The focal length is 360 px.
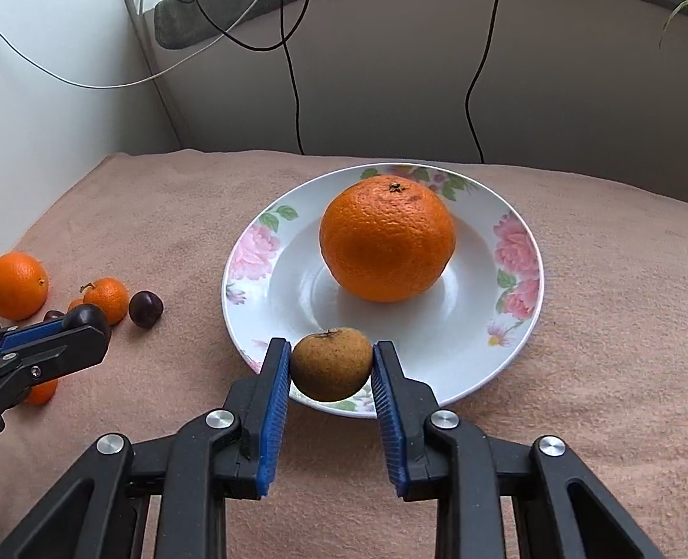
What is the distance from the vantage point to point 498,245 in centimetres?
20.1

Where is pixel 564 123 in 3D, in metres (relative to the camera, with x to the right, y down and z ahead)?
(0.263, -0.179, 0.343)

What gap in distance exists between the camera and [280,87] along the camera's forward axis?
43.0cm

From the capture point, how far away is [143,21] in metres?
0.397

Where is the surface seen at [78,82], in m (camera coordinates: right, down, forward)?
(-0.375, -0.275, 0.354)

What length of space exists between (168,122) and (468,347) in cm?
61.3

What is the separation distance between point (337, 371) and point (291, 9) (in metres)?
0.425

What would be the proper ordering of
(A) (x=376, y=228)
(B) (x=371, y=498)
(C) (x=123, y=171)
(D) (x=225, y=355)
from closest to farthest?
(B) (x=371, y=498) → (A) (x=376, y=228) → (D) (x=225, y=355) → (C) (x=123, y=171)

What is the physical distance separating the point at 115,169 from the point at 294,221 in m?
0.341

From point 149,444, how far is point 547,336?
0.195 m

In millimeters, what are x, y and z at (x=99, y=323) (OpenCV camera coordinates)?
(-117, 23, 145)

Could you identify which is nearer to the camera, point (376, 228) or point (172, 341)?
point (376, 228)

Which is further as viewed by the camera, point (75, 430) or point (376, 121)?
point (376, 121)

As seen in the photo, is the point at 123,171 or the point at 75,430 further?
the point at 123,171

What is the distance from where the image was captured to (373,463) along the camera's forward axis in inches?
6.06

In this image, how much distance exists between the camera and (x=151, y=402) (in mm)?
187

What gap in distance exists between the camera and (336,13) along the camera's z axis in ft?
1.099

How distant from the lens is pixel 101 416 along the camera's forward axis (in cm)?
18.1

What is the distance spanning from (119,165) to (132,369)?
34.6cm

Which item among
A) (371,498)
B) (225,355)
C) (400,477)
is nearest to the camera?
(400,477)

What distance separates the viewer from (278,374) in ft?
0.332

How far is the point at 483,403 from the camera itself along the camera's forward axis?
16.3cm

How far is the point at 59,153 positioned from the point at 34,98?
91mm
